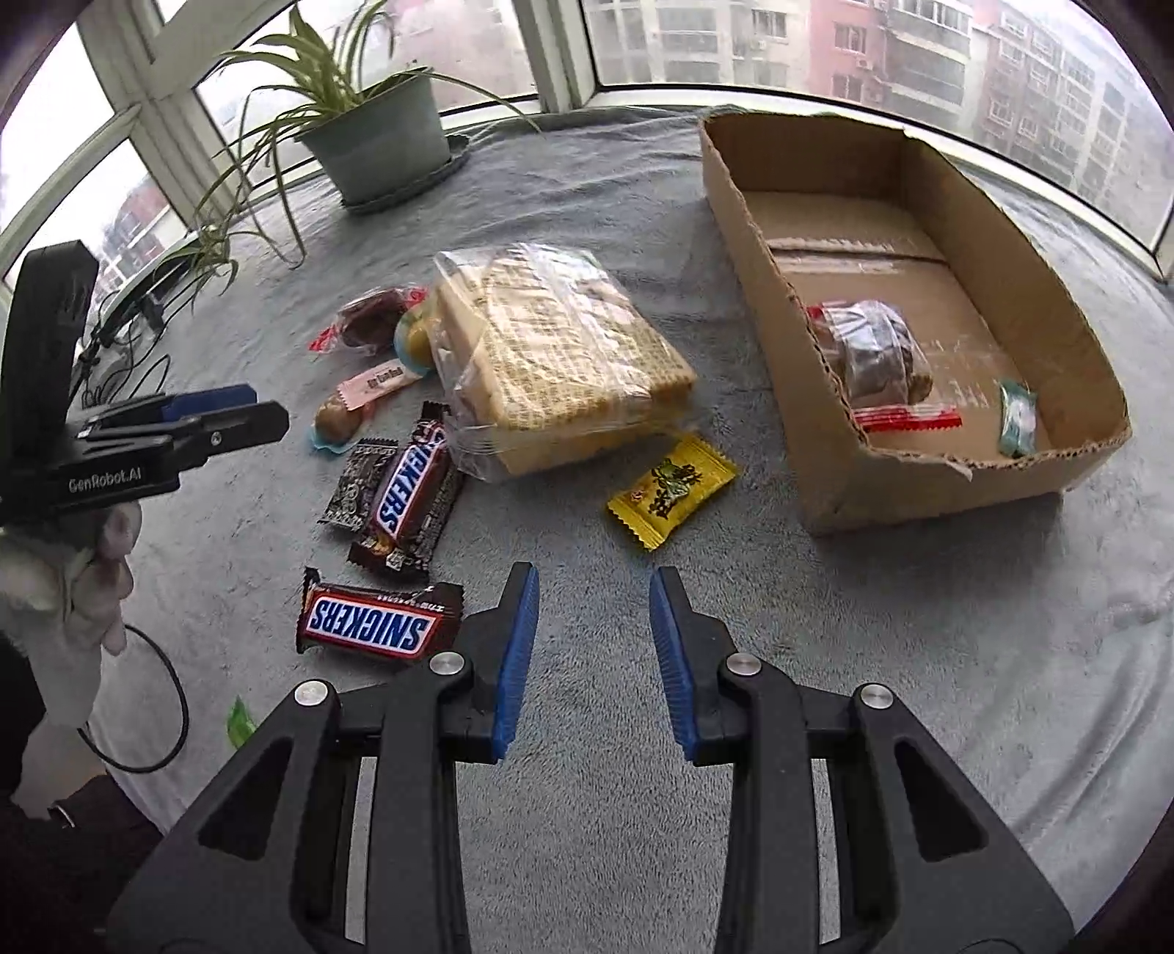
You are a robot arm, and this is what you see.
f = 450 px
Does the yellow packet located at (695,472) measure less than 9.5 mm in width?
A: Yes
B: No
Answer: B
Imagine sliding the yellow packet located at (695,472) to where the small green candy packet located at (242,726) is: how far left/right, up/down and forward/back does it go, by the camera's axes?
A: 213 mm to the left, then 128 mm down, then 22 mm back
B: 213 mm to the left, then 128 mm up, then 22 mm back
C: 213 mm to the right, then 128 mm up, then 22 mm back
D: 213 mm to the right, then 128 mm down, then 22 mm back
Answer: A
Compared with the small green candy packet located at (242,726), is the cardboard box located at (825,207) further right or left in the photo?
A: right
B: left
Answer: A
Moving the yellow packet located at (695,472) toward the cardboard box located at (825,207): up or down, as seen in the picture?
A: down
B: up
Answer: B
In terms of distance from the camera, is the cardboard box located at (825,207) closer or farther than the small green candy packet located at (242,726)?
A: closer
B: farther
Answer: B
